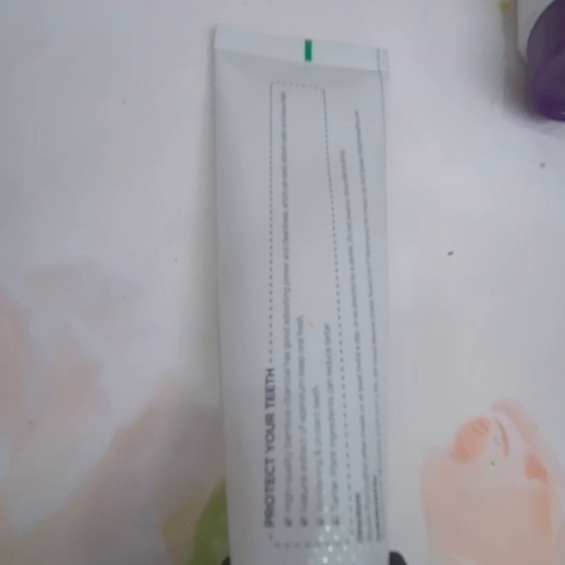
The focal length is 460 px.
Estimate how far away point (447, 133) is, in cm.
13.2
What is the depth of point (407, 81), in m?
0.133
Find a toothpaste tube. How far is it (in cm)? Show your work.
Pixel: (306, 352)
Edges: (220, 370), (382, 368)
Apparent size = sqrt((382 - 220)^2 + (370 - 368)^2) = 162 px
Real size: about 3.4 cm
Distance = focal length * real size / apparent size = 460 * 3.4 / 162 = 9.7 cm
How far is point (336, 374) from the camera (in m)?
0.093
